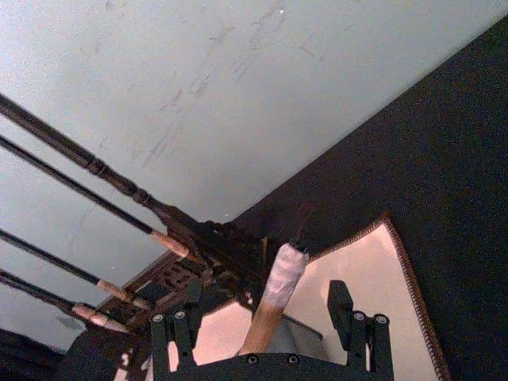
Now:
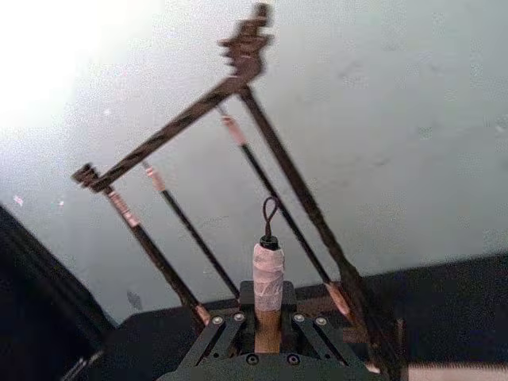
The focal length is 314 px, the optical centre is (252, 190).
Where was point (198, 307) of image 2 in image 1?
[74, 308]
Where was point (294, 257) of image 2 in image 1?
hidden
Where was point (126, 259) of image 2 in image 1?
hidden
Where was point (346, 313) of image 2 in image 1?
[186, 254]
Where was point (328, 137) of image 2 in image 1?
[136, 83]
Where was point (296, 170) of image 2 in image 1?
[46, 126]
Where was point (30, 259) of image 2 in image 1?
out of view
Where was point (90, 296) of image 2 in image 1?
[25, 338]
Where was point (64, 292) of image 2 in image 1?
out of view
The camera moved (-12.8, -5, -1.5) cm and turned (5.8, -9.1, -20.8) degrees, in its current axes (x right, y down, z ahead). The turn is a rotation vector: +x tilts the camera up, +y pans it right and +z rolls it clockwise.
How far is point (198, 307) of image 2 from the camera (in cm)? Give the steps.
Same point in image 1: (74, 308)
Lens distortion: small
With the camera's turn undone = (74, 308) rotated by (-5.8, 9.1, 20.8) degrees = (96, 274)
Parallax in x = 96 - 198 = -102 px
Pixels from centre = 96 - 252 = -156 px
Depth = (focal length · move right - pixels from centre · move ahead) / parallax = (314 · (-12.8) - (-156) · (-1.5)) / (-102) = (-4019.2 - 234) / (-102) = -4253.2 / (-102) = 41.7 cm
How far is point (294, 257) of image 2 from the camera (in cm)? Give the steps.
Same point in image 1: hidden, so can't triangulate
Depth ≈ 54.0 cm
